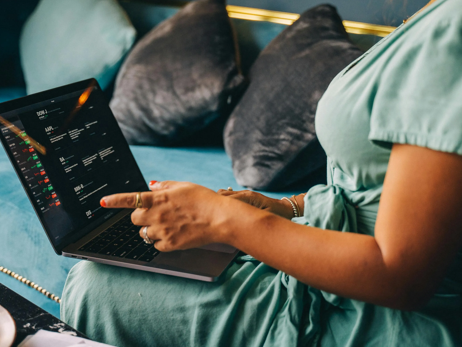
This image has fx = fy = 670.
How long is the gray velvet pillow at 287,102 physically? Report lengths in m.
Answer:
0.357 m
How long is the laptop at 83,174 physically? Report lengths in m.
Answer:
0.340 m
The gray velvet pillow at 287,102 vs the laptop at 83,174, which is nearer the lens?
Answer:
The laptop
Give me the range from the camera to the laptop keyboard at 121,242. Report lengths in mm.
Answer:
839 mm
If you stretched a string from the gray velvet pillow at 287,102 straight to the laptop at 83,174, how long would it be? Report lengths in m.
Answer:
0.446 m
